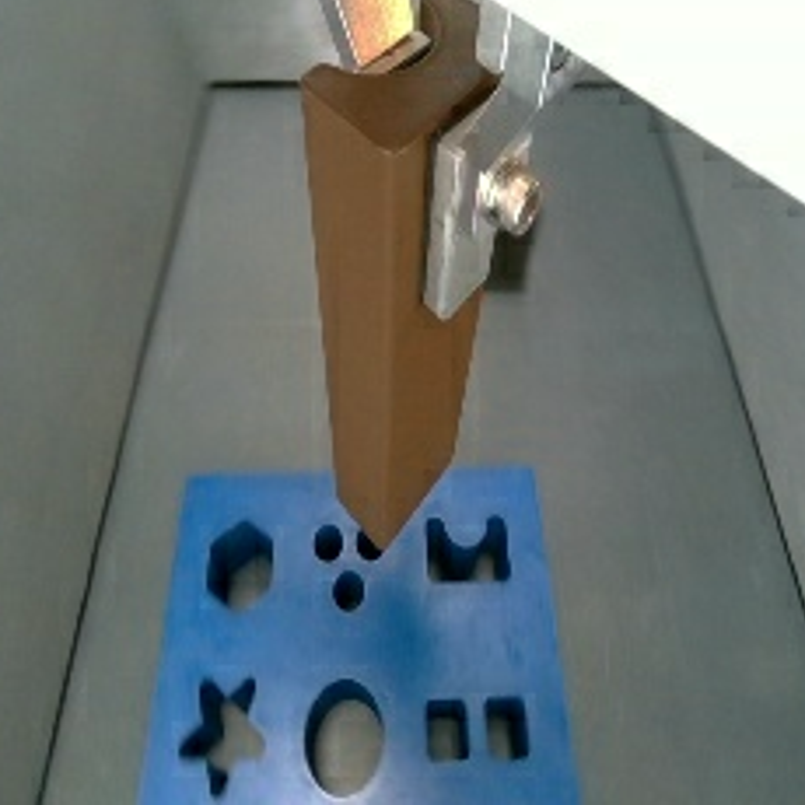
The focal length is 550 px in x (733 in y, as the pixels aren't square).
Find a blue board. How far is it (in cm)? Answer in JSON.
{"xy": [453, 624], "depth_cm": 32.1}
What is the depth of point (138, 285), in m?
0.471
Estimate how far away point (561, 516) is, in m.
0.402
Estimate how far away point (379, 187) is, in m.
0.115
